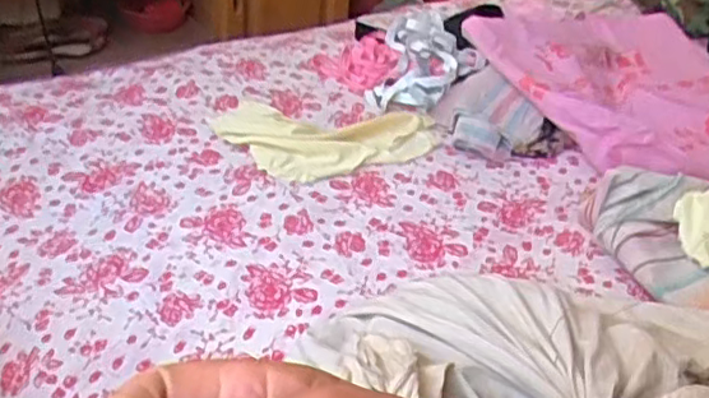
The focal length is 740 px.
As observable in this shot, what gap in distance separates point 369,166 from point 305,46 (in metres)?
0.333

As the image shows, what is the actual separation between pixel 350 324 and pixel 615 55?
75.9 centimetres

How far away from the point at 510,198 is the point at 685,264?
21.0cm

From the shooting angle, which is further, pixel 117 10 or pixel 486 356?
pixel 117 10

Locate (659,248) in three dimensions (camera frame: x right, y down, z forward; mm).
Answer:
(332, 53, 808)

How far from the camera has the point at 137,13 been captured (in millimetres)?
1714

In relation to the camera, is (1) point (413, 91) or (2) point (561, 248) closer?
(2) point (561, 248)

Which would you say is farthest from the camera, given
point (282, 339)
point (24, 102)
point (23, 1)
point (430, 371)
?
point (23, 1)

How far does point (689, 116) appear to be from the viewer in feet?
3.413

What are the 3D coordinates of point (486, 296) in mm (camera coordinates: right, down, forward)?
(110, 82, 621)

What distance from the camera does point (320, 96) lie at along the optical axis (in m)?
1.044

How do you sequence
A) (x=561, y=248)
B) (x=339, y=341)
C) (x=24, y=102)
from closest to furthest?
(x=339, y=341), (x=561, y=248), (x=24, y=102)

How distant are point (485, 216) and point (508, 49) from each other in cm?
28.6

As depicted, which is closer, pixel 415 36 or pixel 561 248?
pixel 561 248

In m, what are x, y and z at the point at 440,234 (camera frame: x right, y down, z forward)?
(0.097, 0.039, 0.835)

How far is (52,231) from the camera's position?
0.823 meters

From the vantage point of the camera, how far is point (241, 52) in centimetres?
114.4

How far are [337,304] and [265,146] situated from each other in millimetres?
264

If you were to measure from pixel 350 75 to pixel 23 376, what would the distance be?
584 mm

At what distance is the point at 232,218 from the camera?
0.835 meters

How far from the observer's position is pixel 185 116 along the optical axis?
0.992 metres

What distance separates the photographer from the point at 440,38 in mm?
1077

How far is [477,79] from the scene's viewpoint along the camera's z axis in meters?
1.021
